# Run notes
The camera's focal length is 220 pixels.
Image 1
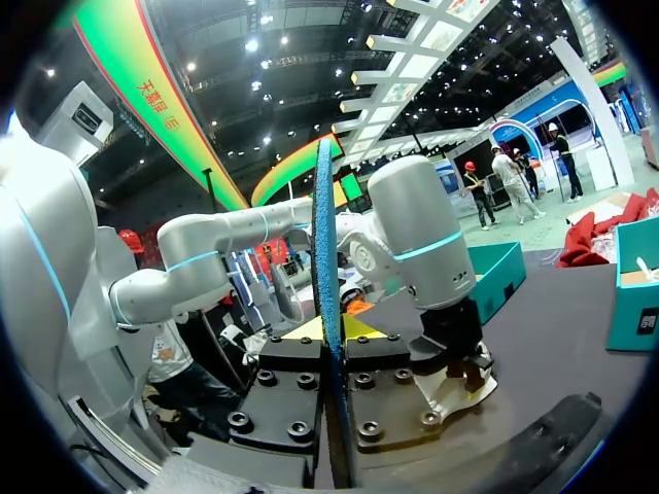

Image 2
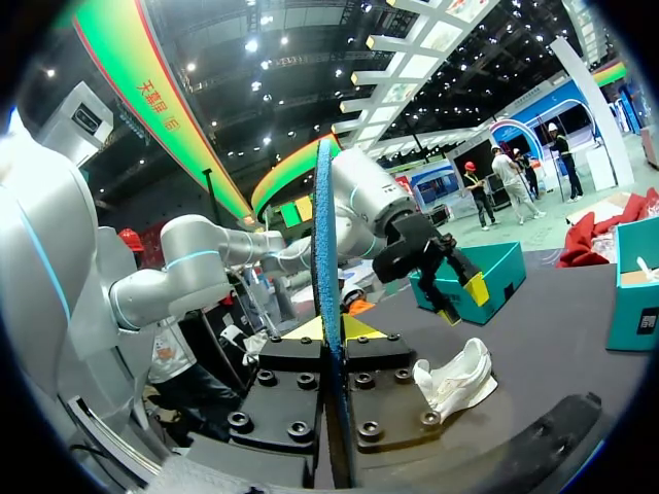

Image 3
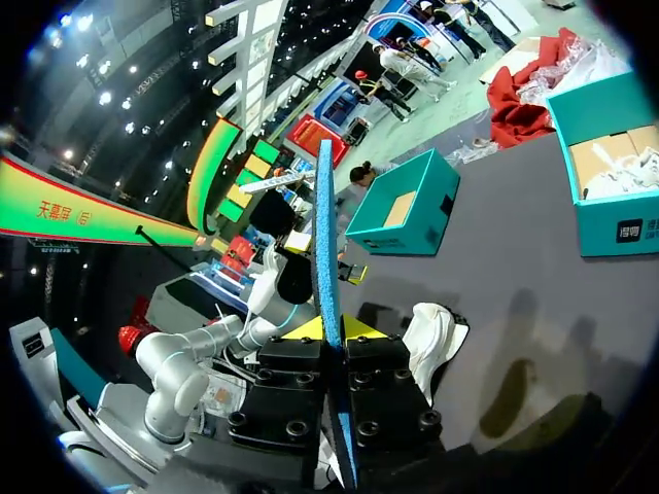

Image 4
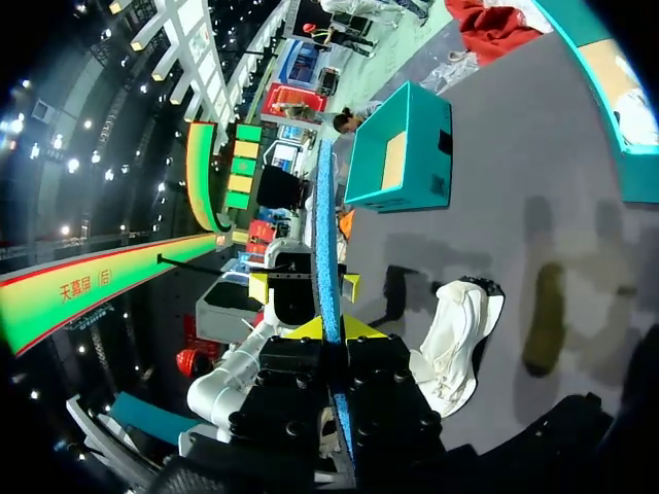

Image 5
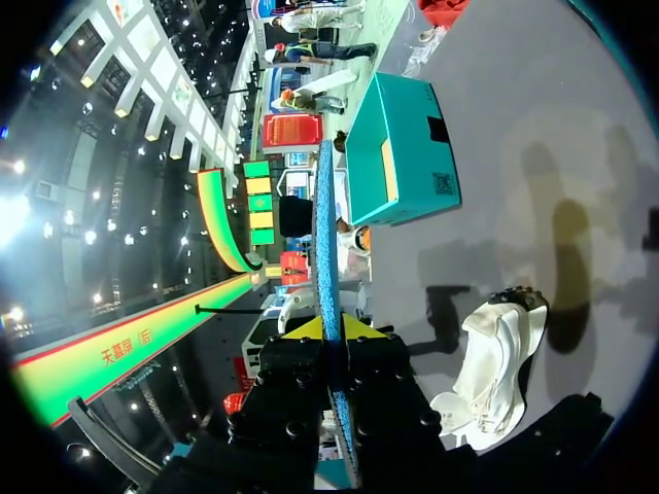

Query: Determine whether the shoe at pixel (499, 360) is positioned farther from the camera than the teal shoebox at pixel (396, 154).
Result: No.
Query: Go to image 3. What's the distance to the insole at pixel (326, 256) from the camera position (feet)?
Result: 0.3 feet.
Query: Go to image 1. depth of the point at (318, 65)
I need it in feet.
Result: 15.5 feet.
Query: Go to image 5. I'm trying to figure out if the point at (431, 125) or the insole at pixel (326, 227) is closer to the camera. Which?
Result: The insole at pixel (326, 227).
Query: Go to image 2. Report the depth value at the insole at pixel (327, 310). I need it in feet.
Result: 0.3 feet.
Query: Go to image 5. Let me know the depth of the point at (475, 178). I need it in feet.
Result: 1.0 feet.
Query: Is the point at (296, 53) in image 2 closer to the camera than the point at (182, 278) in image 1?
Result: No.
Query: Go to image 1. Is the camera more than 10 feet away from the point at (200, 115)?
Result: Yes.
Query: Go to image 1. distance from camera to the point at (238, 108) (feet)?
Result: 16.8 feet.
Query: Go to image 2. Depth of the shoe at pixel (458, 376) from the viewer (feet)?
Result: 0.9 feet.
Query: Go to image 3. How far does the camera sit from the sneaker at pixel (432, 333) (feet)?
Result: 1.1 feet.
